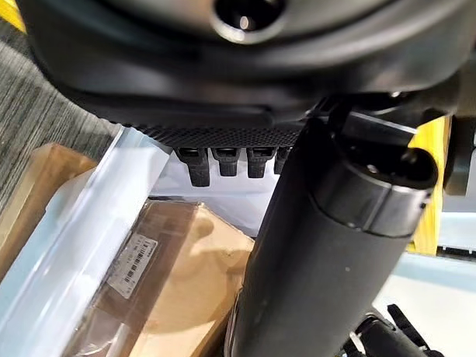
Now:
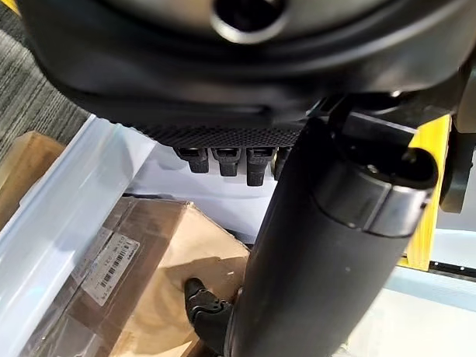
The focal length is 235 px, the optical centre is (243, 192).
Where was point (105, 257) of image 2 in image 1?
[127, 256]
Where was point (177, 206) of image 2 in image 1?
[189, 207]
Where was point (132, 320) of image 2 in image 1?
[155, 311]
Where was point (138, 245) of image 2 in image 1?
[156, 243]
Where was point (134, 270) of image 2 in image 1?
[155, 266]
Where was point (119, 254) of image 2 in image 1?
[139, 252]
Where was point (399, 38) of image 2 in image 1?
on the gripper
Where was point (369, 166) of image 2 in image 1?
on the gripper
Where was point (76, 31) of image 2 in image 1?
on the gripper
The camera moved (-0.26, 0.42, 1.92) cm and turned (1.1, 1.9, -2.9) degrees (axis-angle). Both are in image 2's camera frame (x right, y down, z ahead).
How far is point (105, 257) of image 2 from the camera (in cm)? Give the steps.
Match in image 1: (127, 256)
Lens distortion: small
Without the rotation = (127, 256) rotated by (-1.1, -1.9, 2.9) degrees = (113, 256)
Shift in x = 113 − 105 = 8 px, too small to triangulate
Depth ≈ 21.6 cm
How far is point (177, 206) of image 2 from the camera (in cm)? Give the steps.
Match in image 1: (189, 207)
Lens distortion: small
Without the rotation = (189, 207) rotated by (-1.1, -1.9, 2.9) degrees = (180, 209)
Shift in x = 180 − 177 = 3 px, too small to triangulate
Depth ≈ 21.2 cm
